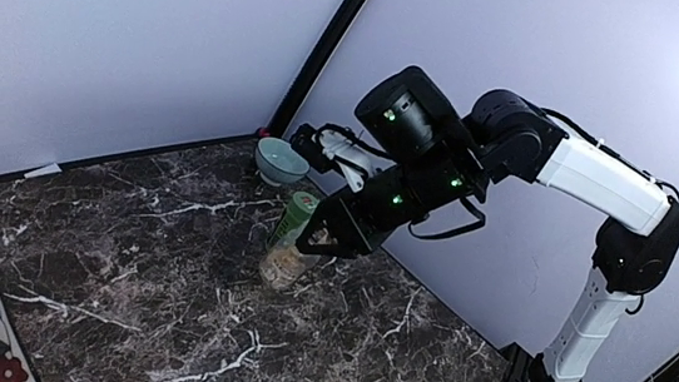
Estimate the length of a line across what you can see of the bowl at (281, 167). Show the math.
True span ≈ 10.1 cm
Edges: (258, 143), (295, 181)
Apparent span = √((295 − 258)² + (181 − 143)²) = 53 px
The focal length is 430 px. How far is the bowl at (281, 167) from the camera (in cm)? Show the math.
Distance = focal length × true span / apparent span = 430 × 10.1 / 53 = 81.9 cm
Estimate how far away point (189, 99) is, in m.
0.698
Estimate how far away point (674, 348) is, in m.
0.710
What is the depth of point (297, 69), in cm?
91.8
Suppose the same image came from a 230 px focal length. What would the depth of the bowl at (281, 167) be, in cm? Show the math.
Distance = focal length × true span / apparent span = 230 × 10.1 / 53 = 43.8 cm
